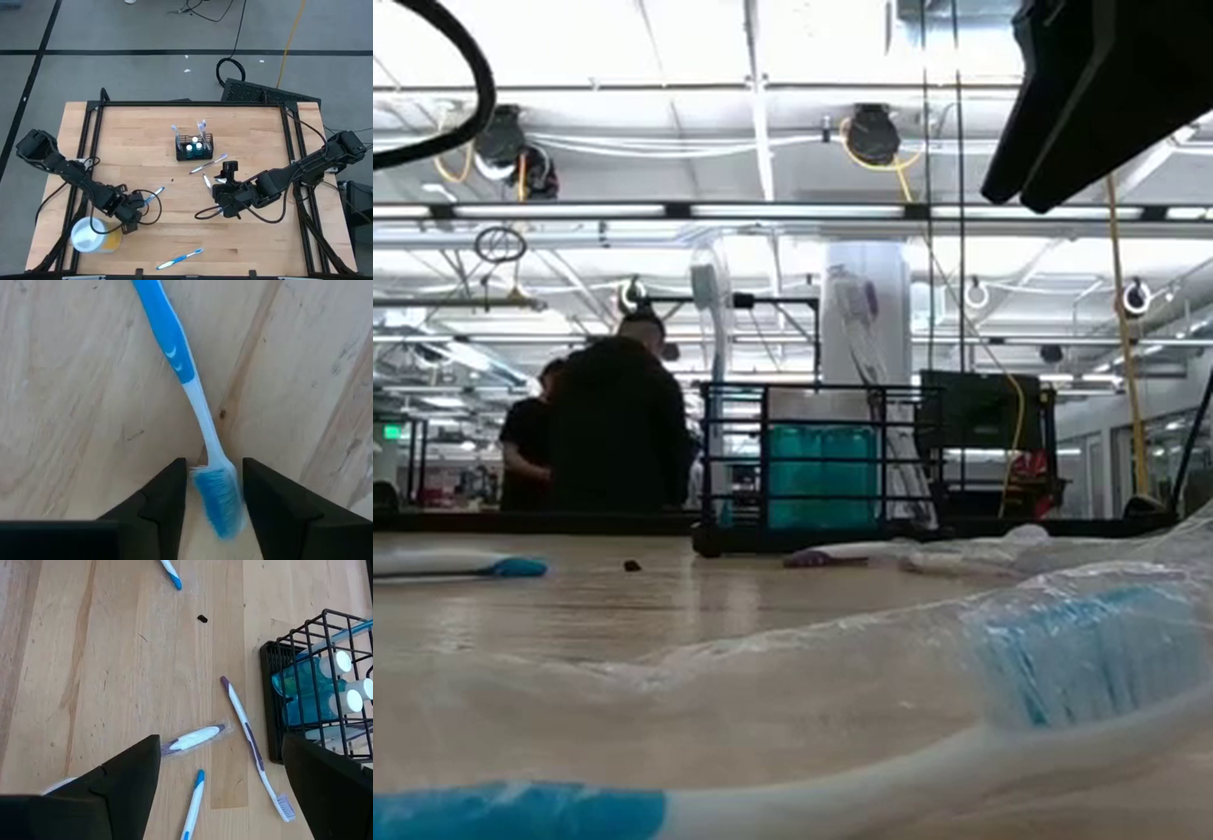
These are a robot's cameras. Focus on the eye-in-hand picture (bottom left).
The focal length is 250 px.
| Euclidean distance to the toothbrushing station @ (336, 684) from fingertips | 17.2 centimeters |
